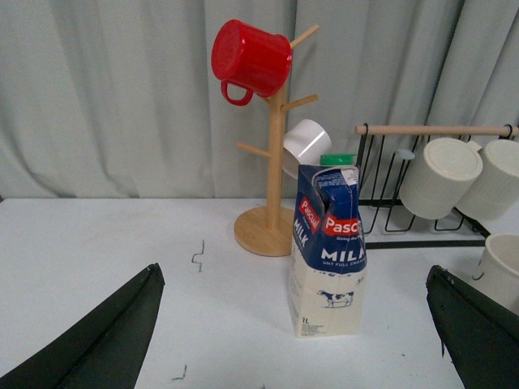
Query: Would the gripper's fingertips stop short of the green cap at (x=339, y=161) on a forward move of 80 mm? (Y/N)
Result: Y
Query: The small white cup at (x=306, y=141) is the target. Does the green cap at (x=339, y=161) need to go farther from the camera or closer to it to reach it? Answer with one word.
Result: farther
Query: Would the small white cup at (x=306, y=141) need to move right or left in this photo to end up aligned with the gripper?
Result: left
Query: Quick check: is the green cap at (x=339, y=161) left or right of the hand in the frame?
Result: right
